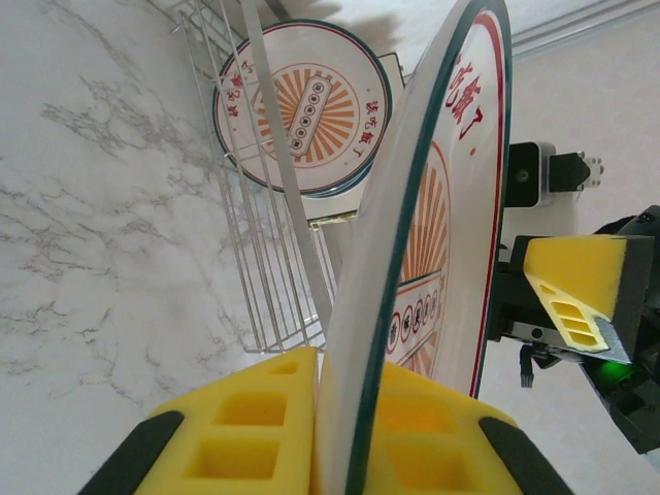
the spot at [251, 134] camera range (inches):
18.6
the spot at [654, 197] depth estimate (inches):
26.2
the spot at [144, 94] distance to camera (inches):
14.6
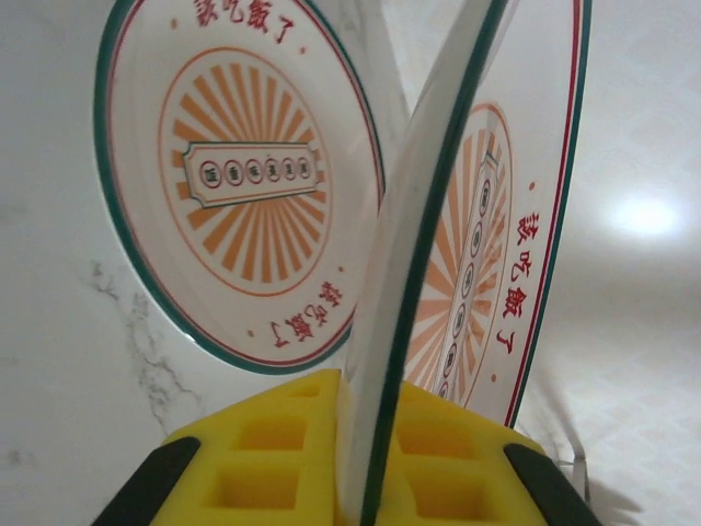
the spot at [676, 306] camera range (inches):
16.1
the spot at [223, 114] depth estimate (inches):
8.0
the spot at [577, 367] distance to camera (inches):
19.7
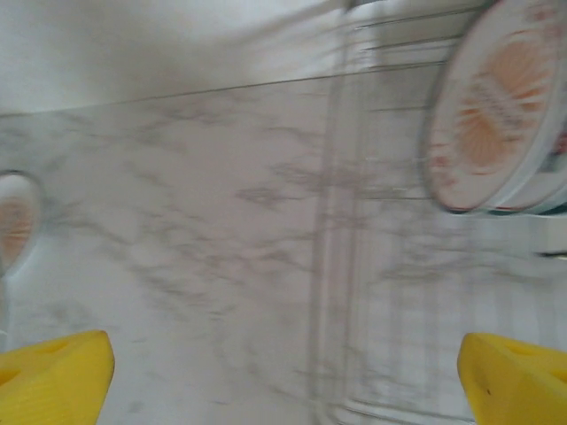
the spot at [261, 397] camera range (inches):
14.0
the spot at [120, 256] depth estimate (inches):
18.4
the spot at [227, 140] distance to camera (inches):
18.8
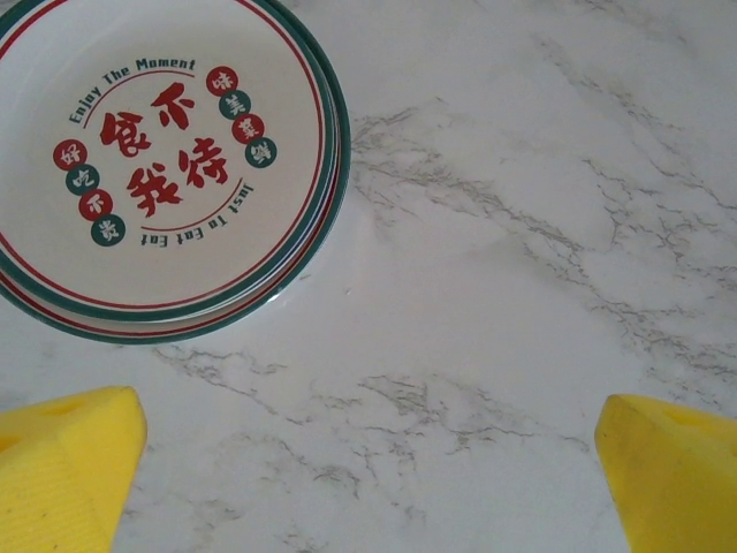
the spot at [606, 362] camera range (inches):
10.0
the spot at [390, 304] depth estimate (inches):
9.9
the spot at [267, 33] distance to camera (inches):
9.1
